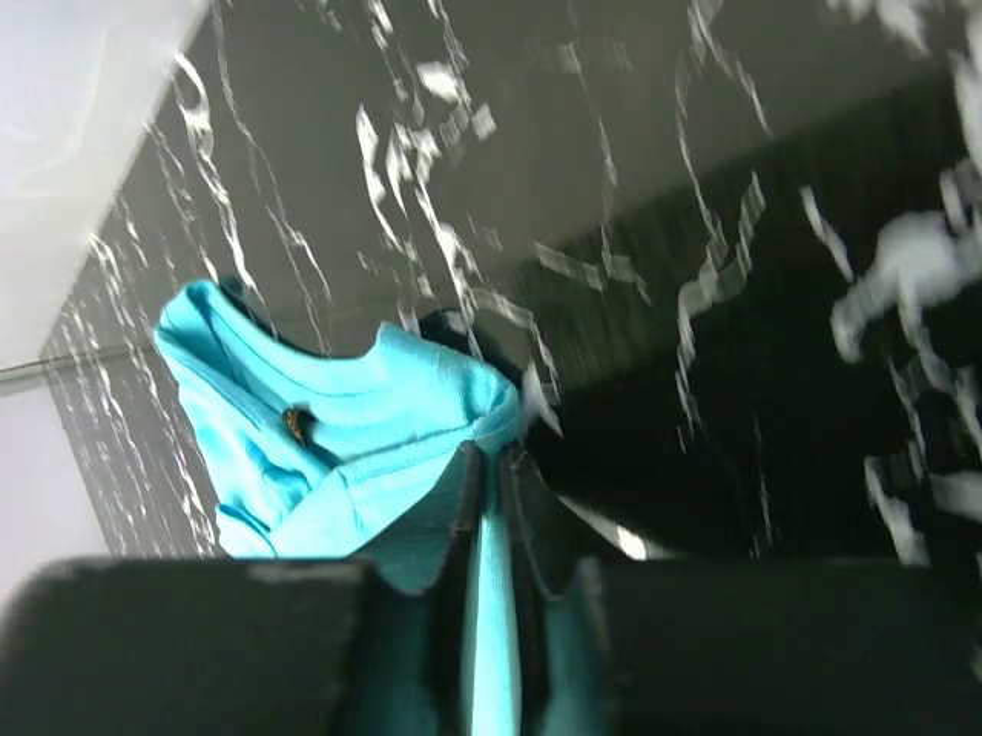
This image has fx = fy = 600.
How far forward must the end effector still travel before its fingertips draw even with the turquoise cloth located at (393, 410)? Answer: 26 millimetres
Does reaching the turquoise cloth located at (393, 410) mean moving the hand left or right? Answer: Left
